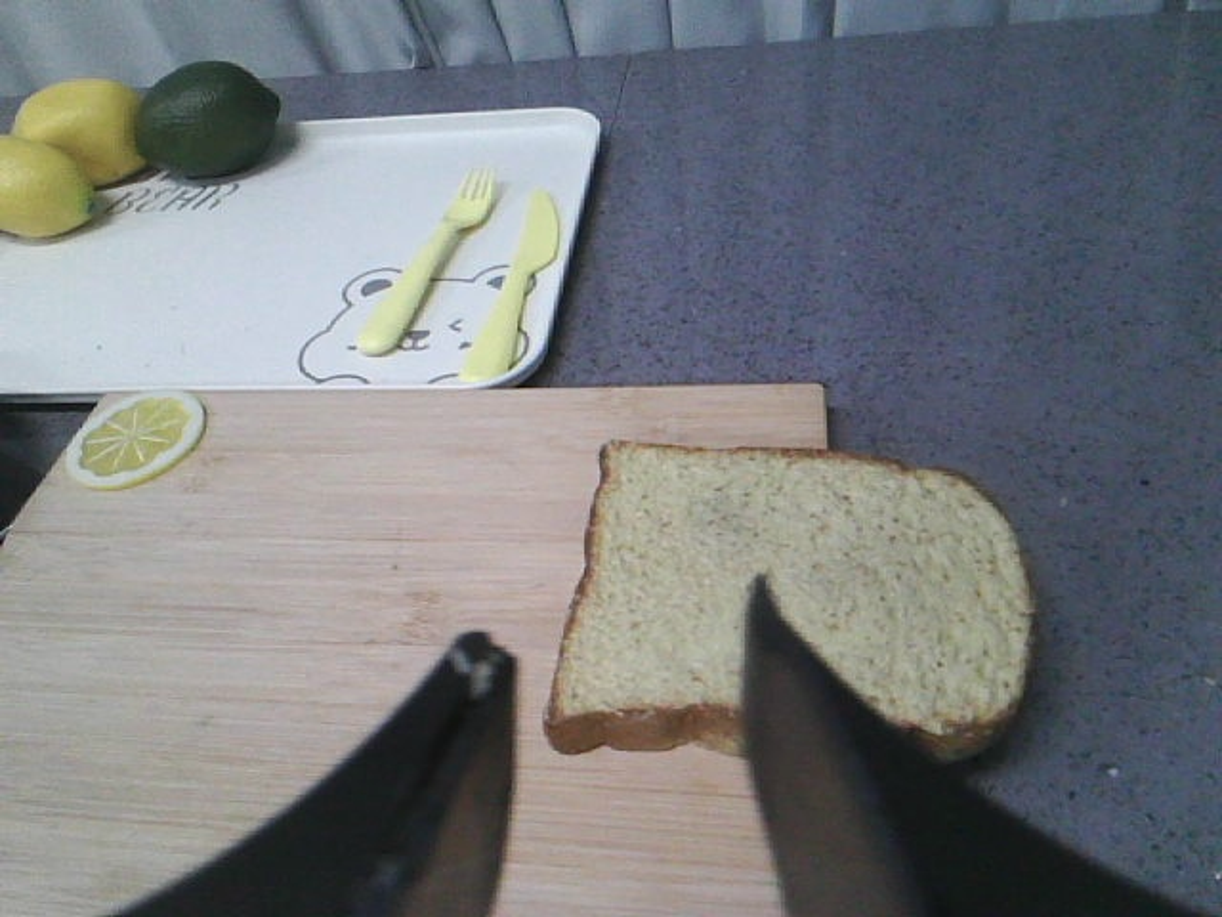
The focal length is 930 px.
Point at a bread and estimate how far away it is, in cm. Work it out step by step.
Position in the image: (888, 562)
Opposite edges: (575, 596), (1031, 616)
Span in pixels = √((1031 − 575)² + (616 − 596)²) = 456 px
Real span ≈ 13.9 cm
Distance from the camera = focal length × real span / span in pixels = 930 × 13.9 / 456 = 28.3 cm
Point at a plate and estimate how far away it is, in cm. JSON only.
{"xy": [239, 281], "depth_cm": 51.5}
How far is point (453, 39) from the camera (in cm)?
68.3
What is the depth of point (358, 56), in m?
0.700
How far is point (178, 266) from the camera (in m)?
0.535
